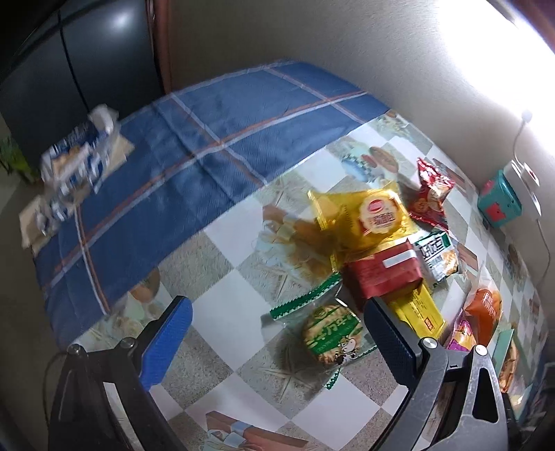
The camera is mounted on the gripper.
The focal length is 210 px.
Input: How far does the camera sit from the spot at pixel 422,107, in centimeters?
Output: Roughly 30.4 cm from the viewpoint.
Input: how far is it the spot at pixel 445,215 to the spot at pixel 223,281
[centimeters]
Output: About 32.2 cm, straight-line.
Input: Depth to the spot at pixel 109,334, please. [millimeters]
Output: Roughly 142 mm.
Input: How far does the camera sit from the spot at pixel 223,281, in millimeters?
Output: About 180 mm.
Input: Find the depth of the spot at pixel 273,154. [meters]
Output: About 0.249 m.
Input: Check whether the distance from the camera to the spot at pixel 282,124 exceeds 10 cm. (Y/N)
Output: Y
